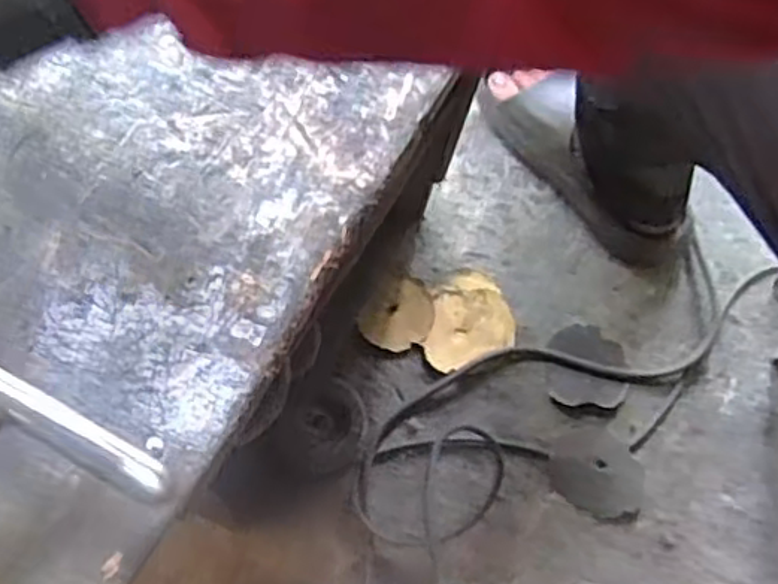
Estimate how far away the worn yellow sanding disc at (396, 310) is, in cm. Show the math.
Edge pixels: (418, 279), (378, 350)
True span ≈ 8.7 cm
Span in pixels = √((418 - 378)² + (350 - 279)²) = 81 px
Focal length ≈ 850 px
Depth = focal length × true span / span in pixels = 850 × 8.7 / 81 = 91.3 cm
